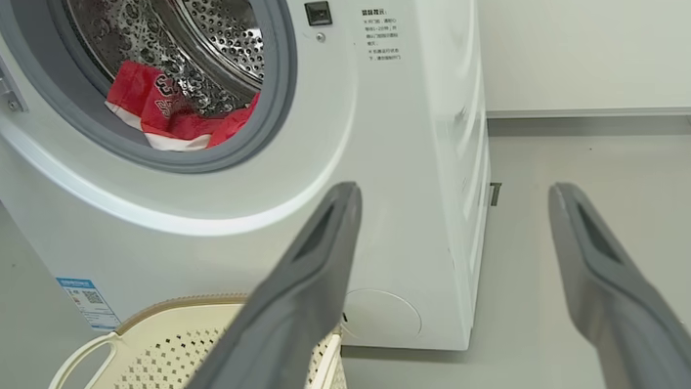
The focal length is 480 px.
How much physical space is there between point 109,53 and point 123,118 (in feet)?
0.336

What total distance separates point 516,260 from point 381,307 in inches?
11.33

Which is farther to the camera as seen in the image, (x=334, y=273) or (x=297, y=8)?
(x=297, y=8)

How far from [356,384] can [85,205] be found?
39.7 cm

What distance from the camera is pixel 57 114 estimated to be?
1.934ft

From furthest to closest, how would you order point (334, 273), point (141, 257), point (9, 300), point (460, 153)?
point (9, 300) > point (141, 257) > point (460, 153) > point (334, 273)

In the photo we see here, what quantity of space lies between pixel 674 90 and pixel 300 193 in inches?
32.21

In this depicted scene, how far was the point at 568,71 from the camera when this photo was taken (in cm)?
92.7

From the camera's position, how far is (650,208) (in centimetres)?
77.4

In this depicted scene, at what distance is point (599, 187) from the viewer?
85.7cm

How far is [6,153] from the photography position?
2.036ft

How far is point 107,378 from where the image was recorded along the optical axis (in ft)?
1.926

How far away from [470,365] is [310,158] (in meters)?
0.345

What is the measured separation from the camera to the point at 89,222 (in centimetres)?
64.5

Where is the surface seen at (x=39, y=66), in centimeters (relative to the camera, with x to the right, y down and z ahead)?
(-32.1, -13.6, 55.8)

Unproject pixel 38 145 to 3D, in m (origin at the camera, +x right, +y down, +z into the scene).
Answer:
(-0.355, -0.059, 0.619)

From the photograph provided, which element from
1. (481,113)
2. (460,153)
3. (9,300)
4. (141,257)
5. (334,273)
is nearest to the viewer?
(334,273)

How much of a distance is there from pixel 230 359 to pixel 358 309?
0.541 m

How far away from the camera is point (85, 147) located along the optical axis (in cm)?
60.4

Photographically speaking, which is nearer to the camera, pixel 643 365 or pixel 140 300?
pixel 643 365

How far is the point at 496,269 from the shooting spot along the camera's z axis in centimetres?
74.6

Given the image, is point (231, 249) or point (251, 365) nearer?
point (251, 365)

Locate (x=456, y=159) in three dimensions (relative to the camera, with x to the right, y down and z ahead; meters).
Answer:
(0.125, -0.042, 0.541)
